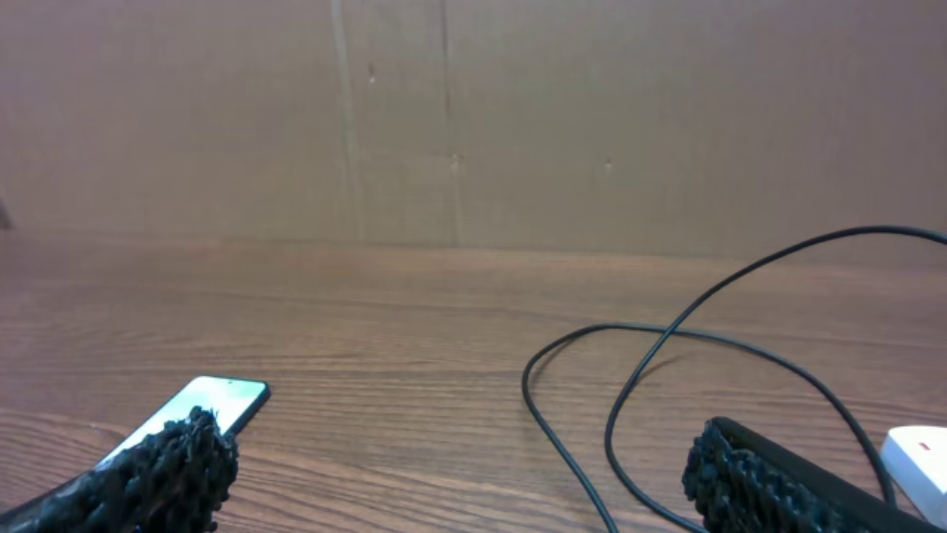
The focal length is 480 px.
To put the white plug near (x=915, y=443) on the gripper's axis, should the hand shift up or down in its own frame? down
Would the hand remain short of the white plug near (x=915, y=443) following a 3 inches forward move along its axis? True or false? true
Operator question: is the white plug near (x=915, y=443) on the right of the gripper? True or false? true
